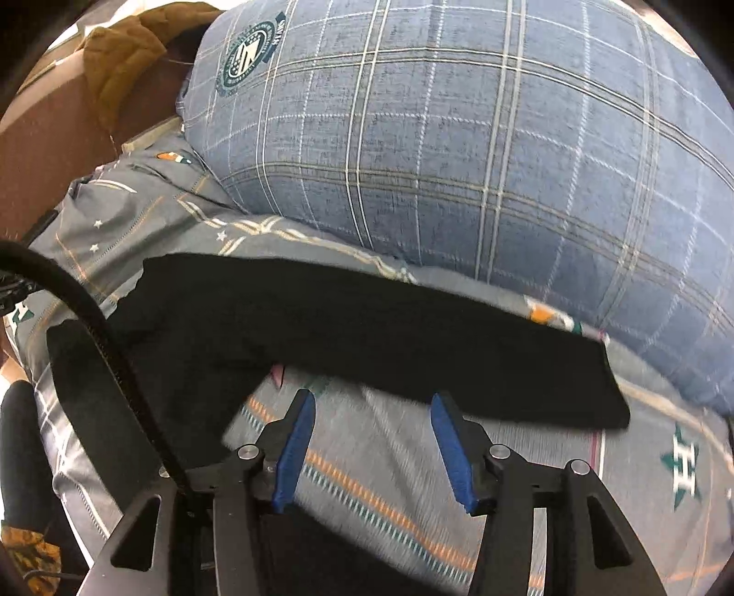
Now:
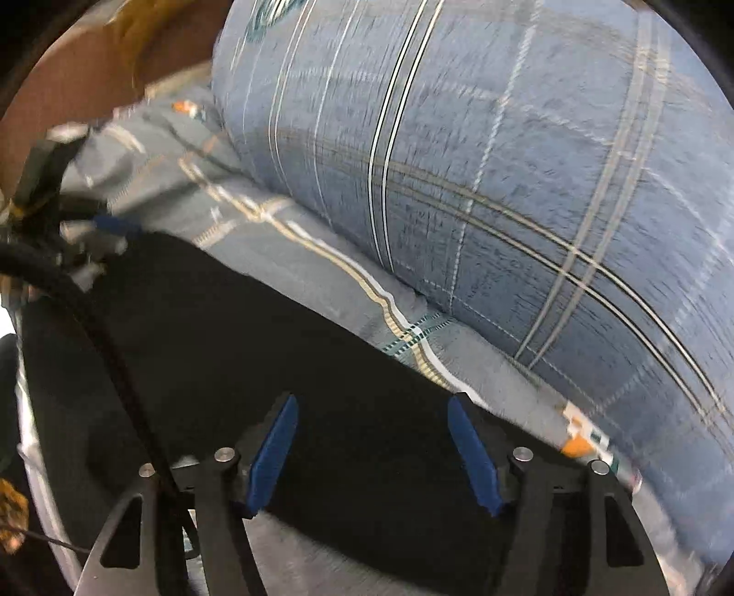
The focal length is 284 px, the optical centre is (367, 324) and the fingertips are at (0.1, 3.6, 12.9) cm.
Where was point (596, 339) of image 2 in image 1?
[520, 239]
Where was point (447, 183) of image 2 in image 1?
[400, 173]
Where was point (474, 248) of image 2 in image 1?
[426, 209]
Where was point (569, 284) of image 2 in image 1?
[490, 211]
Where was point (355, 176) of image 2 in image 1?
[336, 184]
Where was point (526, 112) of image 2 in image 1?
[439, 119]
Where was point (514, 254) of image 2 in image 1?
[451, 204]
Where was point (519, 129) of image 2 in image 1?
[436, 131]
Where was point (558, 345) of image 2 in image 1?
[499, 254]
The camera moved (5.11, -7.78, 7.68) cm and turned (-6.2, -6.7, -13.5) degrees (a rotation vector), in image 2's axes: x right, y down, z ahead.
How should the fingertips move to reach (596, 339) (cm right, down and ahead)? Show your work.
Match in image 1: (520, 239)
Lens distortion: too large to triangulate
Depth: about 14.1 cm
Right of the camera: about 15.0 cm
Down from the camera: about 1.0 cm
Offset = (right, down, depth) - fingertips = (15.0, 1.0, 14.1) - (0.1, 3.6, 12.9) = (14.9, -2.6, 1.2) cm
Would closing now pinch that exact spot? no
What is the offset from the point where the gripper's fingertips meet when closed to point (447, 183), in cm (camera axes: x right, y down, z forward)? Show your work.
Match in image 1: (400, 173)
Lens distortion: too large to triangulate
Depth: about 16.9 cm
Right of the camera: about 5.4 cm
Down from the camera: about -9.5 cm
Offset = (right, down, depth) - fingertips = (5.4, -9.5, 16.9) - (0.1, 3.6, 12.9) = (5.3, -13.1, 4.0) cm
Would closing now pinch that exact spot? no
